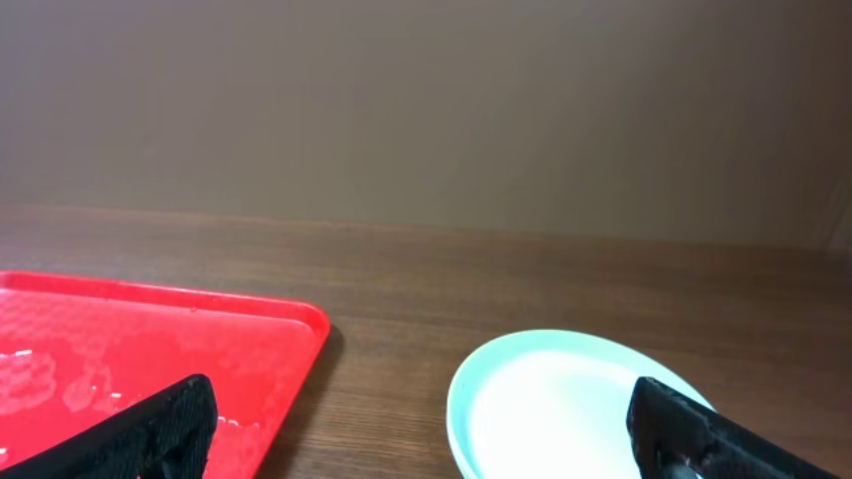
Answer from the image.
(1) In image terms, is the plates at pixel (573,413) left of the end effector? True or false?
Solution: False
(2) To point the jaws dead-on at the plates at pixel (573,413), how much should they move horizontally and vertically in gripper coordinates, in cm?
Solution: 11.0 centimetres to the right, then 17.8 centimetres down
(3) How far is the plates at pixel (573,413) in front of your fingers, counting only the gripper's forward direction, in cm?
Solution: Roughly 16.4 centimetres
